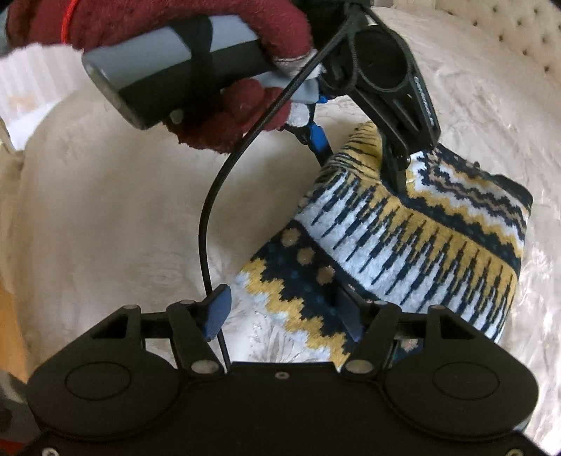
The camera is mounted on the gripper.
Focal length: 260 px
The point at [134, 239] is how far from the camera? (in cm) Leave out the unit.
18.3
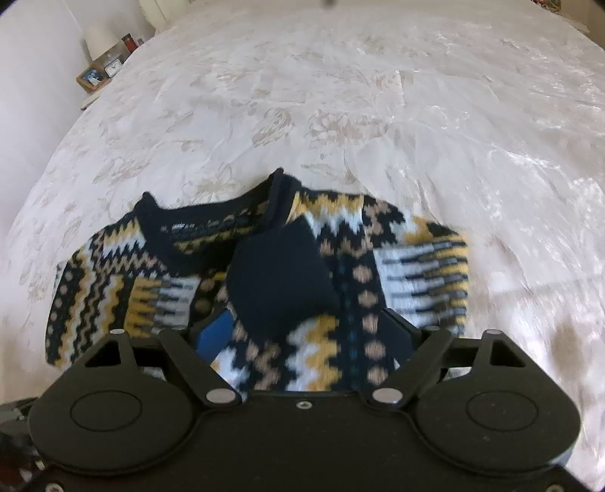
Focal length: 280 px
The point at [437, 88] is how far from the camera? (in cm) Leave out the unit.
24.8
